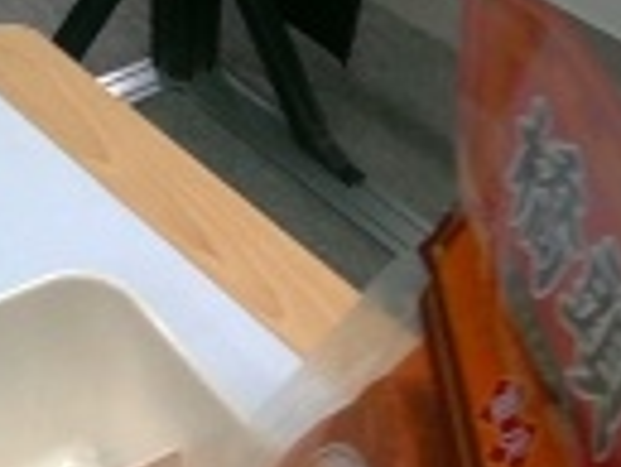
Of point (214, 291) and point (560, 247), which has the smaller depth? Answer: point (560, 247)
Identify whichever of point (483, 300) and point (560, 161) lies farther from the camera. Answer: point (483, 300)
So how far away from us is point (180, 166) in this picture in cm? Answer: 56.6
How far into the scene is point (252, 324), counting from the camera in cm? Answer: 46.7
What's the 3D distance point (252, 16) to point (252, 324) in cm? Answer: 113.8
